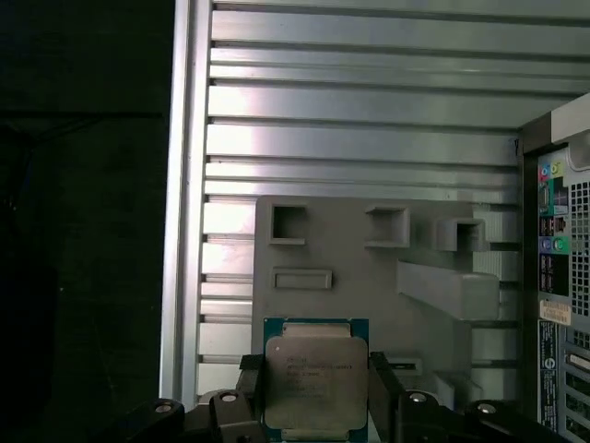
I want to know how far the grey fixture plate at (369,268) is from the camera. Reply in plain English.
The grey fixture plate at (369,268) has a depth from the camera of 36.2 cm.

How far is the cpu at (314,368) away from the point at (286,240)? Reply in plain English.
A string stretched from the cpu at (314,368) to the point at (286,240) would measure 18.0 cm.

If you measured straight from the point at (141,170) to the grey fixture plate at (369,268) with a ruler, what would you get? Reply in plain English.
The grey fixture plate at (369,268) lies at a distance from the point at (141,170) of about 105.1 cm.

